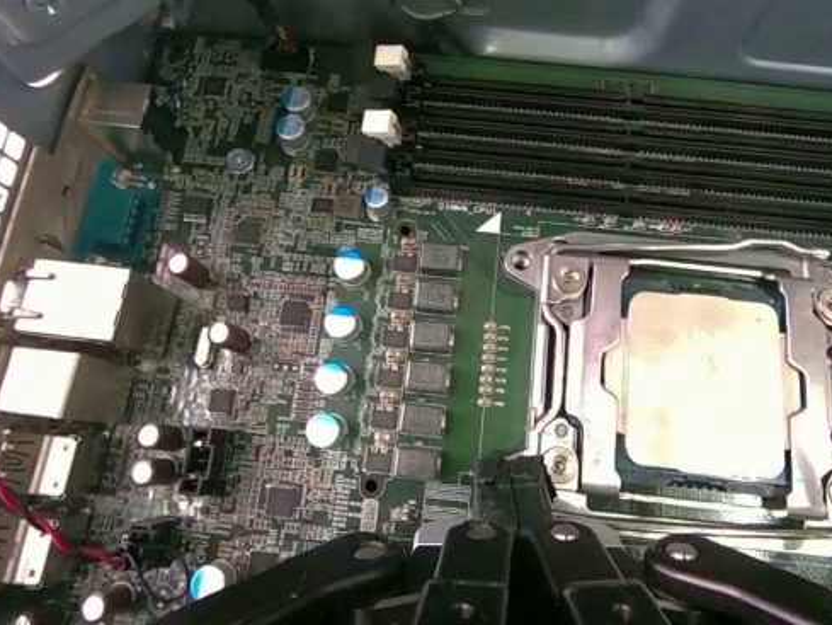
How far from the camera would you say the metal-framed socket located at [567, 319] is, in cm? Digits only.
17.5

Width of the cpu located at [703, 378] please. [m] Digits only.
0.044

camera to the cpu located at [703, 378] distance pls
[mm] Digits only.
166

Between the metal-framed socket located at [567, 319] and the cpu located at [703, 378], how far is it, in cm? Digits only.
3.6

